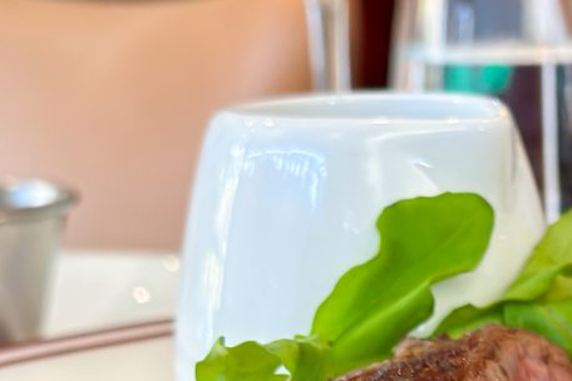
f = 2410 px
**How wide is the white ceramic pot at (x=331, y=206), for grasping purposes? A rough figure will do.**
About 56 mm, judging by the image.

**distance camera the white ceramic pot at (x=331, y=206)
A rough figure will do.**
Its depth is about 375 mm.

